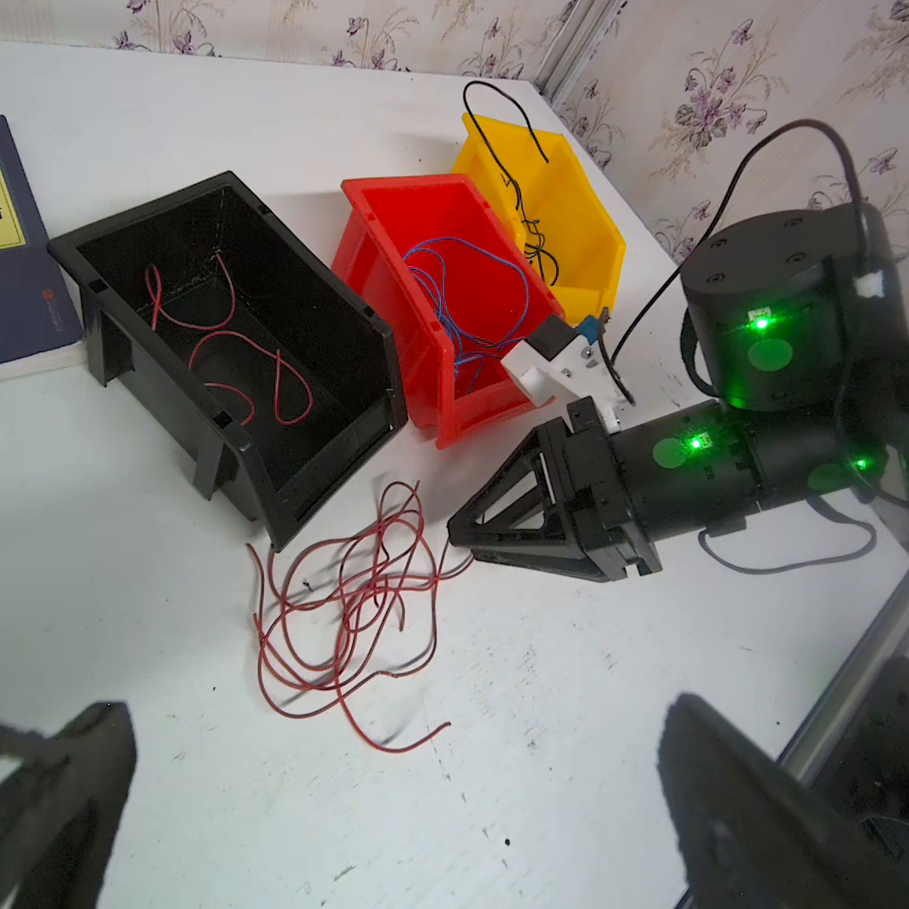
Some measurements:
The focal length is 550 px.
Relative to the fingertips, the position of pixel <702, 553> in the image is higher.
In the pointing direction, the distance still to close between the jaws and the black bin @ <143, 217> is 25.2 cm.
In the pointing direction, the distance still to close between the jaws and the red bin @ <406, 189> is 37.5 cm.
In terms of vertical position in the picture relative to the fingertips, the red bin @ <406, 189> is further up.
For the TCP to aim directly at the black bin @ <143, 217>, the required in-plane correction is 14.0 cm left and 4.0 cm up.
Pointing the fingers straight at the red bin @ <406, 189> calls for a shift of 0.6 cm right and 4.0 cm up.
